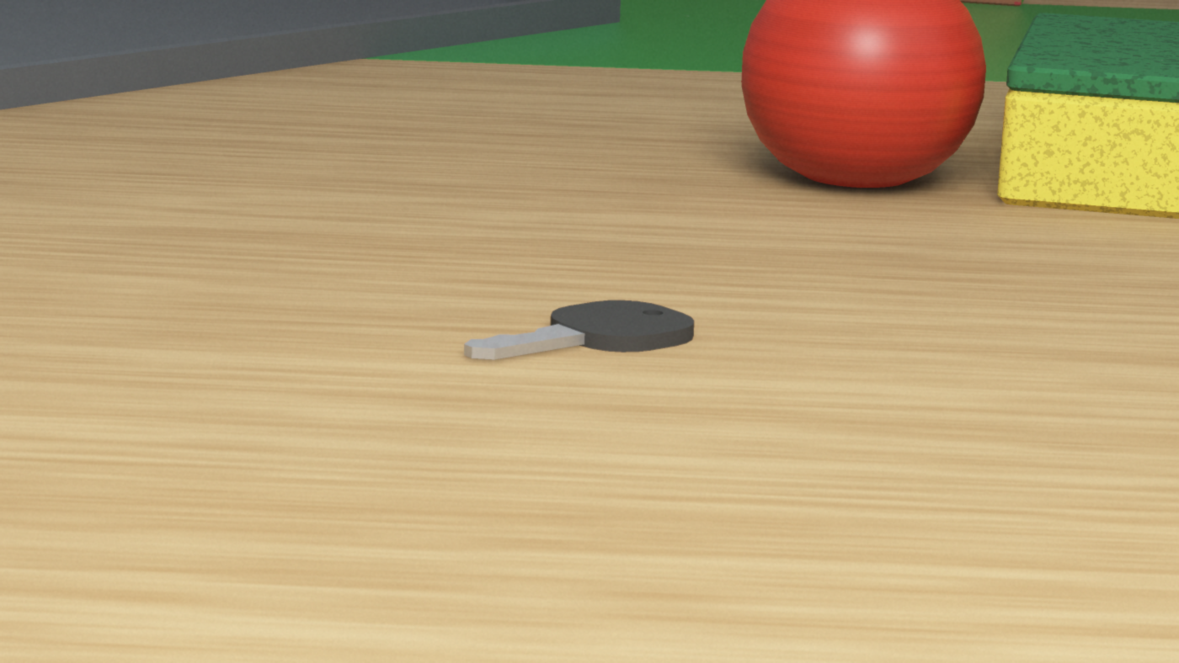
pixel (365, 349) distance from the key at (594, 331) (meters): 0.043
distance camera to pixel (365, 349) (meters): 0.446
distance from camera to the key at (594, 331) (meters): 0.452
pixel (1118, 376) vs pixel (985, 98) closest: pixel (1118, 376)
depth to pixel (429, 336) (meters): 0.456
